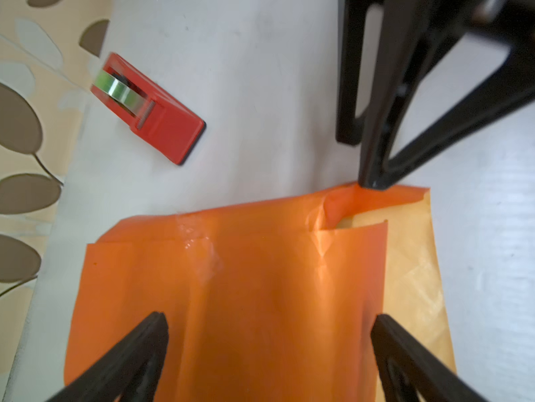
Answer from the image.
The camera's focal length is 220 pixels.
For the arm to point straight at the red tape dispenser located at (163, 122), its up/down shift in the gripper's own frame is 2.0 inches up.
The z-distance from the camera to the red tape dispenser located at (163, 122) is 9.6 inches.
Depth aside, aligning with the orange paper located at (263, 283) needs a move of 0.1 inches to the left and 0.0 inches up.
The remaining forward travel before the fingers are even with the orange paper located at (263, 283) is 1.0 inches.
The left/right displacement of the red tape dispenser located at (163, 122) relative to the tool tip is 4.5 inches to the left.
